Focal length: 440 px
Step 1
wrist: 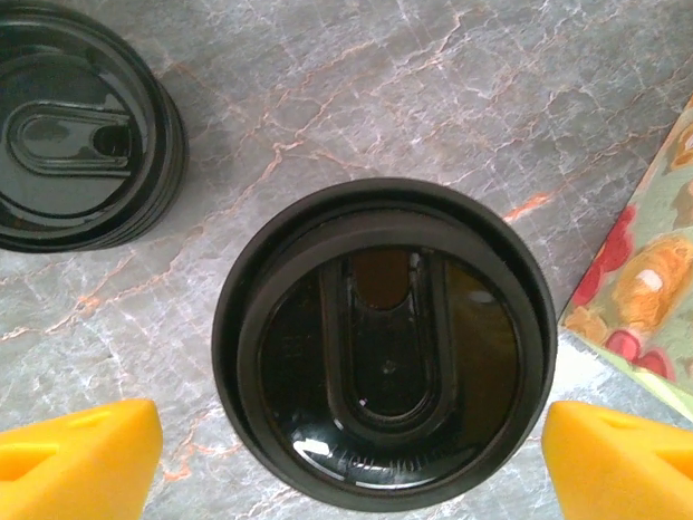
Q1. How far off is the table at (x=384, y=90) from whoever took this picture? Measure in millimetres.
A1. ~211 mm

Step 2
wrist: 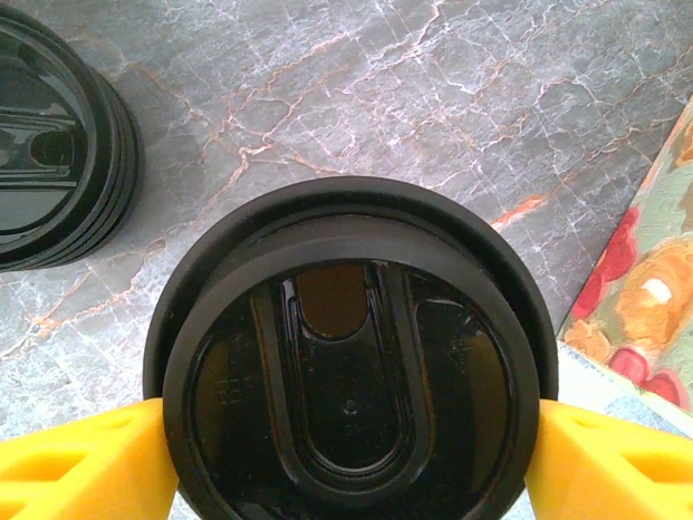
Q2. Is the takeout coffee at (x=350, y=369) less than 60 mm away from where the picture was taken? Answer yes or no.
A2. no

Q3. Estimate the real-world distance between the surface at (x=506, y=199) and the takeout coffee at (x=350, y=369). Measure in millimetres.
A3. ~142 mm

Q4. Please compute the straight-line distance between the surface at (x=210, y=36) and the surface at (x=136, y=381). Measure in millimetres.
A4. ~162 mm

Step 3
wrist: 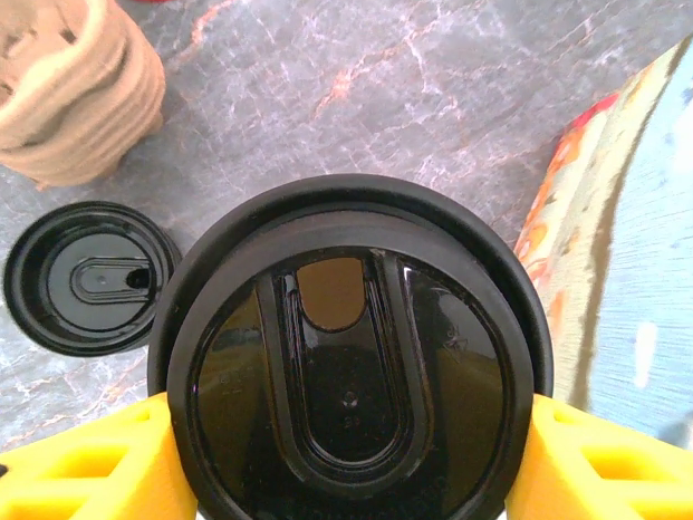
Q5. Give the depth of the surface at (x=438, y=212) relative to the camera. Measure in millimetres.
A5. ~90 mm

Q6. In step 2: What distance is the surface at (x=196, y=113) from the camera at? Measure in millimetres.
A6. ~195 mm

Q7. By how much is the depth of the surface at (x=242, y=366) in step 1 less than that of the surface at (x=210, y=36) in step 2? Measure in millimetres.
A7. 90 mm

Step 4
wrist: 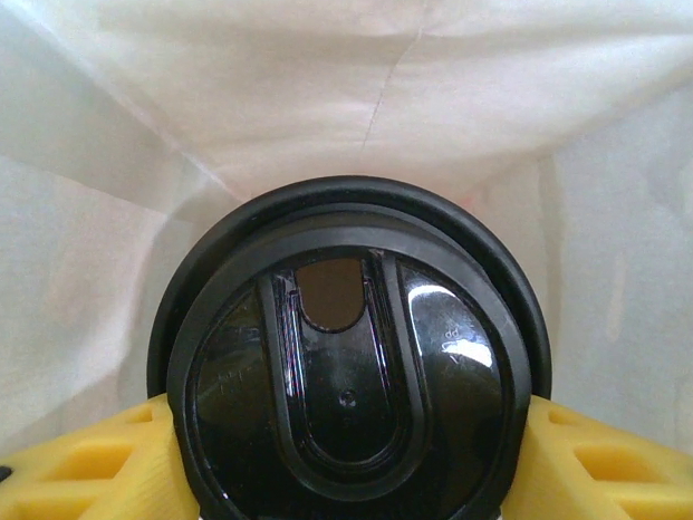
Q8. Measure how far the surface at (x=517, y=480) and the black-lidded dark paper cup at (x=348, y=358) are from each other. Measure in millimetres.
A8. ~42 mm

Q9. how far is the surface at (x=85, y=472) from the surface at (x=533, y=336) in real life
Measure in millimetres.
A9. ~85 mm

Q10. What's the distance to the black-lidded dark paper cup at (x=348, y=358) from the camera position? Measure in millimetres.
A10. ~82 mm

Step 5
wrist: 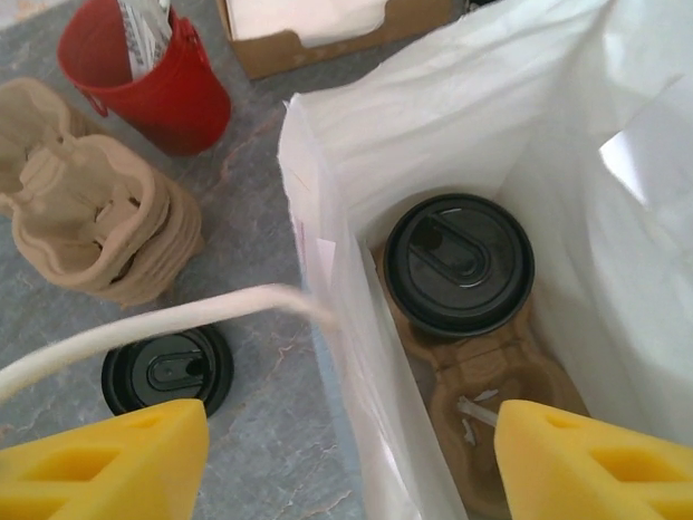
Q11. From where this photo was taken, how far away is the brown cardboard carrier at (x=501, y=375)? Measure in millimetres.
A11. ~324 mm

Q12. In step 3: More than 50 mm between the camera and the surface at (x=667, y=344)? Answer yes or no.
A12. yes

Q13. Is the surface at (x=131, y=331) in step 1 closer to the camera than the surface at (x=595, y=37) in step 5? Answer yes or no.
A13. no

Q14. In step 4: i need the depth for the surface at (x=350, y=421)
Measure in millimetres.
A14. ~81 mm

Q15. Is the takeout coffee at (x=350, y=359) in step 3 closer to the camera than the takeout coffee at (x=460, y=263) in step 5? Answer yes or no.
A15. yes

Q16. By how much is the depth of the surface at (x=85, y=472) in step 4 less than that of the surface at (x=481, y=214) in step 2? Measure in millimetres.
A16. 129 mm

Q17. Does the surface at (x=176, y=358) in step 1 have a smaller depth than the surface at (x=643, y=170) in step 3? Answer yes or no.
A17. no

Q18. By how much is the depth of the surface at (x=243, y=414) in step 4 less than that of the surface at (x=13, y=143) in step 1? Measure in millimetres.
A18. 89 mm

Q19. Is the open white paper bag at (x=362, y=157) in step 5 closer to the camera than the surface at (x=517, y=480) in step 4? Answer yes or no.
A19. no

